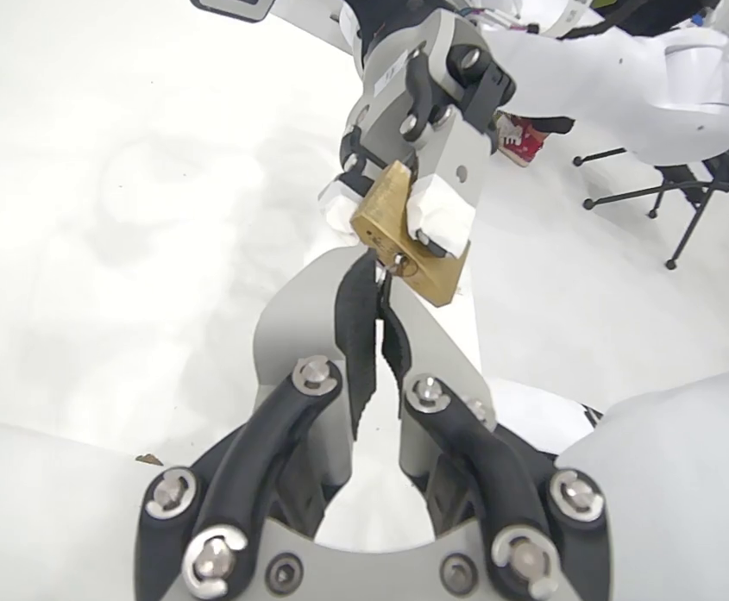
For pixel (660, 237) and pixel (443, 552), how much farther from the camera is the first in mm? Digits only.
2487
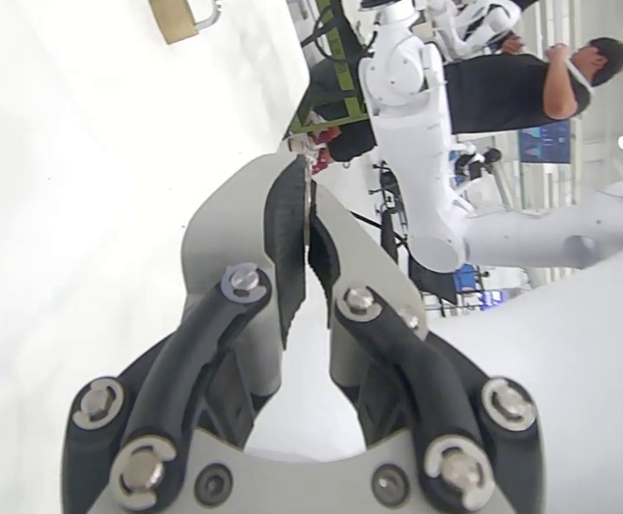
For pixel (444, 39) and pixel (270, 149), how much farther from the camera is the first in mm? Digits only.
1742
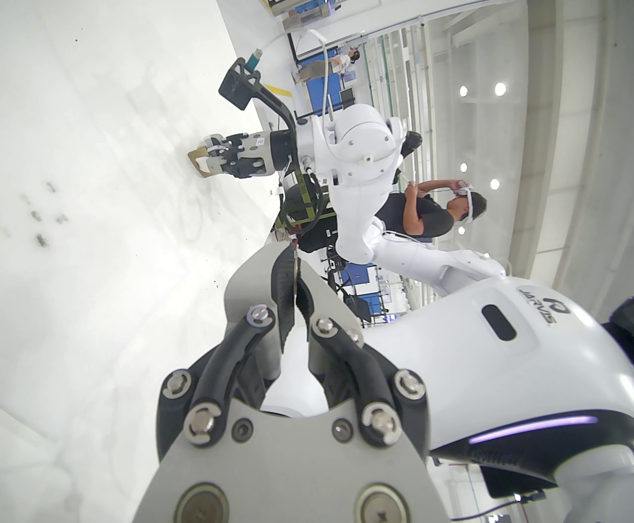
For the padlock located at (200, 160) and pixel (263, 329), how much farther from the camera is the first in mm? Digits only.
273
